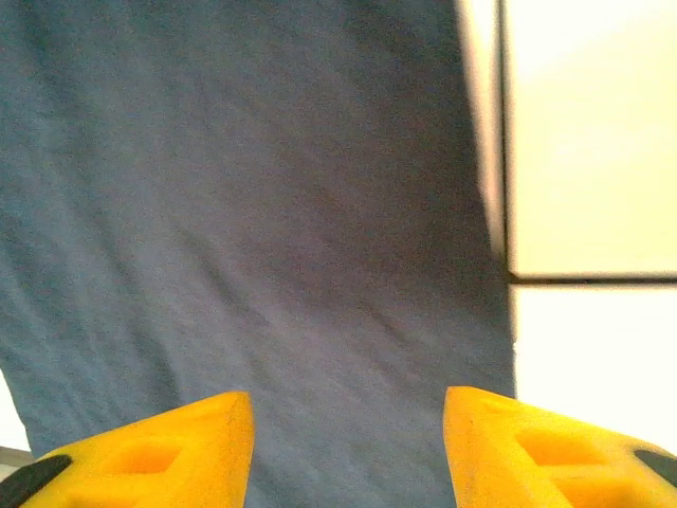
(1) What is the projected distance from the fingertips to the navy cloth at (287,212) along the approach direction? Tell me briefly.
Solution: 7.0 cm.
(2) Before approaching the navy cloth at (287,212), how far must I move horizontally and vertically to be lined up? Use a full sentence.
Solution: Move 2.0 cm to the left and 2.2 cm up to align with the navy cloth at (287,212).
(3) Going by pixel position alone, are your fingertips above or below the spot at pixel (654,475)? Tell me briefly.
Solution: The fingertips appear above the spot at pixel (654,475) in the picture.
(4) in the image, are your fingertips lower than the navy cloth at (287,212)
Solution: Yes.
